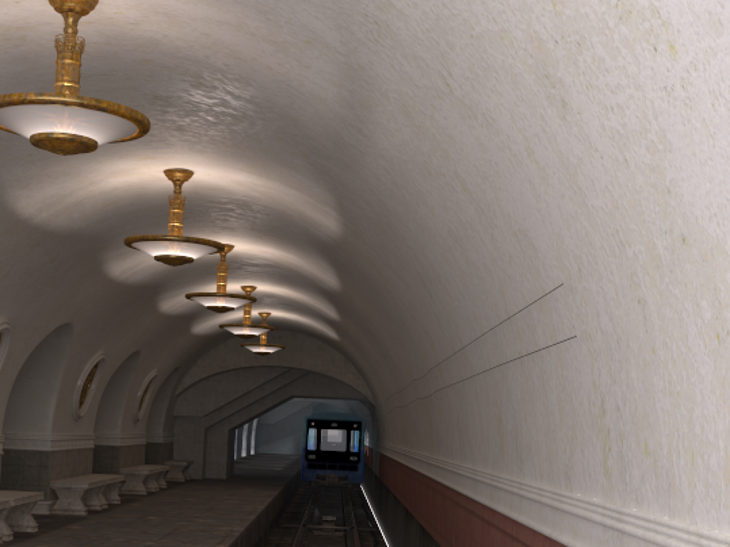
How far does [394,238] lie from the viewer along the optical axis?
33.3ft

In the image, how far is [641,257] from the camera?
4.15 meters

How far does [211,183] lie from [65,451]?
8418mm

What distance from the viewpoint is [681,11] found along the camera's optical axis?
3079 millimetres

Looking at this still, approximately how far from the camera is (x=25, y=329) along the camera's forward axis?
49.9 feet

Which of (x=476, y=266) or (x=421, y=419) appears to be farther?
(x=421, y=419)

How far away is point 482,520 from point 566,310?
166 inches

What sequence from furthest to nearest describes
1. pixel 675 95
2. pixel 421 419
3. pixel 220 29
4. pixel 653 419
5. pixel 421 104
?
pixel 421 419 > pixel 220 29 > pixel 421 104 > pixel 653 419 > pixel 675 95

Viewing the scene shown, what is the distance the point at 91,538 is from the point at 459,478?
5.85 meters

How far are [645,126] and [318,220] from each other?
8972 millimetres

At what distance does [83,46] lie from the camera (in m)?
7.24

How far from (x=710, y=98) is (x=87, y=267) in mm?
13085

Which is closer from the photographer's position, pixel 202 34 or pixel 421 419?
pixel 202 34

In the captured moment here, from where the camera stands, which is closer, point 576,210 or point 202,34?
point 576,210

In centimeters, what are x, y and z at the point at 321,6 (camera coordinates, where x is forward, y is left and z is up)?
(611, 22, 133)

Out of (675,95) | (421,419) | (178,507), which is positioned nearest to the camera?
(675,95)

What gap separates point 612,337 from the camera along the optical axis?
4789mm

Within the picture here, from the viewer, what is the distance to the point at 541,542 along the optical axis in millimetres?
6714

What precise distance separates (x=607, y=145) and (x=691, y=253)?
617 mm

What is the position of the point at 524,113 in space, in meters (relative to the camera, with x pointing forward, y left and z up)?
(4.84, -0.63, 0.63)

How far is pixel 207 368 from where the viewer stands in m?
31.0

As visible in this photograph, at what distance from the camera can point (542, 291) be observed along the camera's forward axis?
19.5ft

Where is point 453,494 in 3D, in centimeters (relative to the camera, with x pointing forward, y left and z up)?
(1177, -87, -218)
